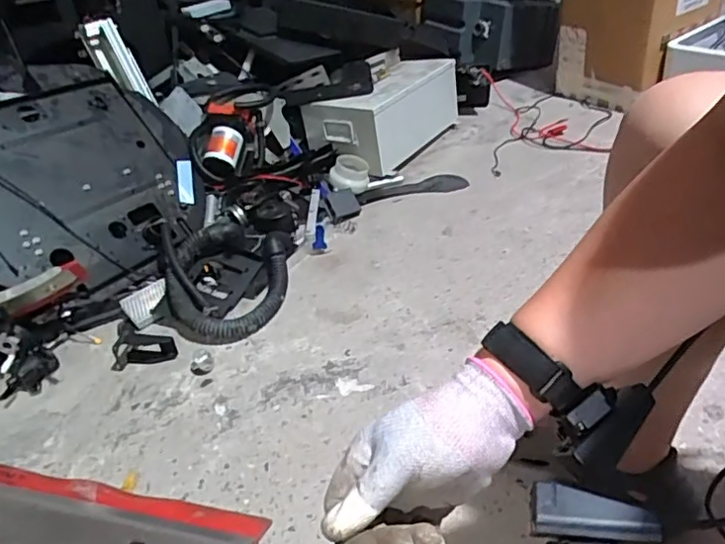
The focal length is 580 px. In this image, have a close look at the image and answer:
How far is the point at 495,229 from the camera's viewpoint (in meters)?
1.284

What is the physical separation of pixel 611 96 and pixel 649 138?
53.89 inches

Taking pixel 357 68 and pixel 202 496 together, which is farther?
pixel 357 68

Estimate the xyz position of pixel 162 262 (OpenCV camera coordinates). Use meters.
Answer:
(-0.416, -0.020, 1.247)

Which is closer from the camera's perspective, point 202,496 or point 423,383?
point 202,496

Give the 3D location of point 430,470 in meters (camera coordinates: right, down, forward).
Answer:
(0.041, 0.120, 0.349)

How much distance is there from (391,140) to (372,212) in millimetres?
204

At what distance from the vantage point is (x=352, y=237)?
4.352 ft

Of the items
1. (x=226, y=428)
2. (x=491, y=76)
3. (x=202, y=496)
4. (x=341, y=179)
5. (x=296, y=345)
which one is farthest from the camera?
(x=491, y=76)

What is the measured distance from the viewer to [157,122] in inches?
51.20

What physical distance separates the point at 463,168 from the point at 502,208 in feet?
0.698

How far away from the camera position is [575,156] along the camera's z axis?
1.487m

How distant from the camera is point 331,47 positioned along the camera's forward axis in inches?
57.95

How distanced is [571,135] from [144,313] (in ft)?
3.890

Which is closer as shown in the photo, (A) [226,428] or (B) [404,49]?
(A) [226,428]

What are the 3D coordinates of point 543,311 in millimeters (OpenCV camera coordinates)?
(120, 26, 378)

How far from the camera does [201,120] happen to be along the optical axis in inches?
55.38

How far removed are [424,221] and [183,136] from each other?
0.582 m

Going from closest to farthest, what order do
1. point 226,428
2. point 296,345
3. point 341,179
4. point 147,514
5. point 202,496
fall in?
point 147,514
point 202,496
point 226,428
point 296,345
point 341,179

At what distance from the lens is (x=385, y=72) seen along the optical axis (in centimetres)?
154.3

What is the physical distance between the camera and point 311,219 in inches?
52.26

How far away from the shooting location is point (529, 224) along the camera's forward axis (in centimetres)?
129.7

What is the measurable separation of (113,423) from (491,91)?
1.435 metres
